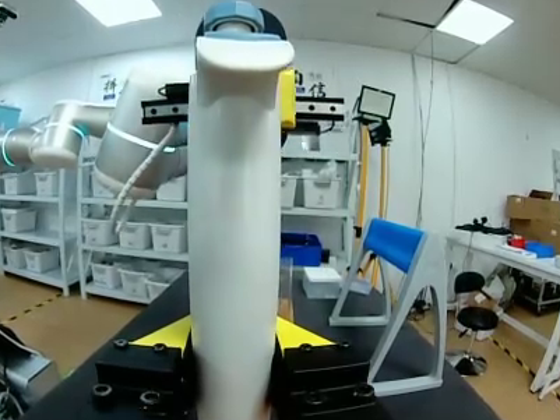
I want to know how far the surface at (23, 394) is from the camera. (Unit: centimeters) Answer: It's about 62.4 cm away.
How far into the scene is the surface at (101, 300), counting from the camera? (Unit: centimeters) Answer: It's 225.6 cm away.
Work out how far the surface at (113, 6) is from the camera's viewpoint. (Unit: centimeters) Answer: Around 171.6 cm.
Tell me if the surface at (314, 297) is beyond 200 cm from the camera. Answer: no
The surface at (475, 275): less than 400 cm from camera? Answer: yes
